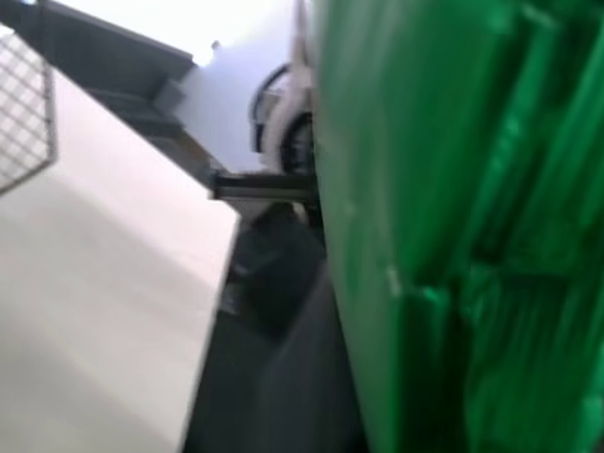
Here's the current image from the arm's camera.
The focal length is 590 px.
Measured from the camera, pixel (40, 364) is 36 centimeters away.
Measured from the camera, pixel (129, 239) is 55 centimeters away.
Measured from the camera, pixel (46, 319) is 39 centimeters away.
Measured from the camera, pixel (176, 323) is 50 centimeters away.
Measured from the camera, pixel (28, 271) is 42 centimeters away.
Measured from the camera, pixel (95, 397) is 37 centimeters away.
